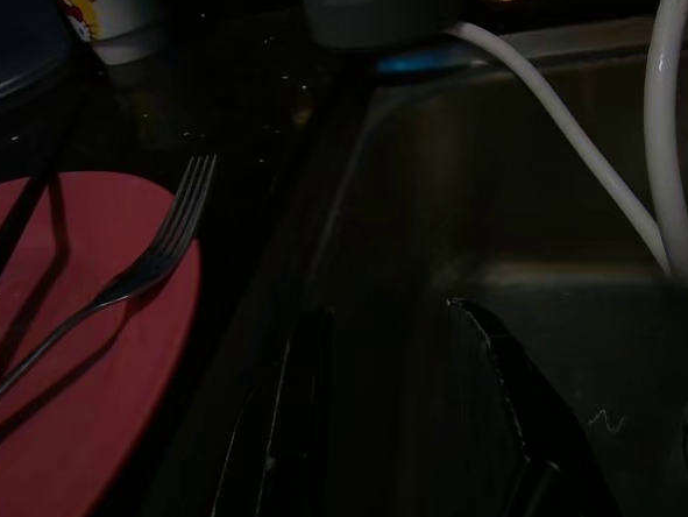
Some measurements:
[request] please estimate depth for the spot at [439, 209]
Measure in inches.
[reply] Approx. 13.6 inches
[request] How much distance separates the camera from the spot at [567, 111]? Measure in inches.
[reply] Approx. 11.6 inches
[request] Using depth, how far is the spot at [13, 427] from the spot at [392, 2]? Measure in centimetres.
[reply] Approx. 28.4 centimetres
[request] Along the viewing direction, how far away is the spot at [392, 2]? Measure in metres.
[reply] Approx. 0.288 metres
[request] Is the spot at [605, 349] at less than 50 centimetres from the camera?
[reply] Yep
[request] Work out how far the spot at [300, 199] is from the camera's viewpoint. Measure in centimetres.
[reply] Approx. 22.2 centimetres
